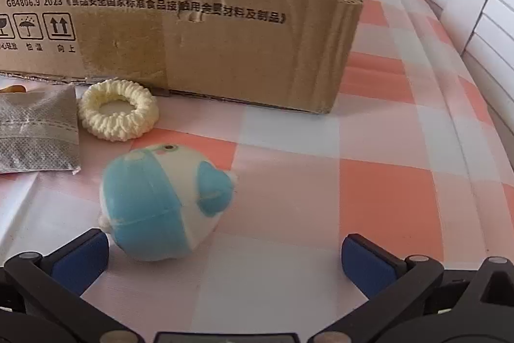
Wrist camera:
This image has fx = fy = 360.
Prompt: Which of the cream scrunchie or the blue-and-white plush toy leaves more empty space between itself and the bottom of the image?
1: the cream scrunchie
2: the blue-and-white plush toy
Response: 1

Prompt: Which edge of the image, right or left, should be trimmed inward to remove the cream scrunchie while keeping the grey fabric pouch?
1: left
2: right
Response: 2

Prompt: To keep a napkin apart from the cream scrunchie, which side of the photo, left or right, should it be placed on?
1: right
2: left
Response: 1

Prompt: Does the blue-and-white plush toy fall short of being as close to the camera as the cream scrunchie?
1: yes
2: no
Response: 2

Prompt: Supposing the image were spun a quarter turn four times, would the grey fabric pouch lie to the left or right of the blue-and-white plush toy?
1: right
2: left
Response: 2

Prompt: To stretch a string straight from the camera to one object, which needs the shorter string, the blue-and-white plush toy or the cream scrunchie?
1: the cream scrunchie
2: the blue-and-white plush toy
Response: 2

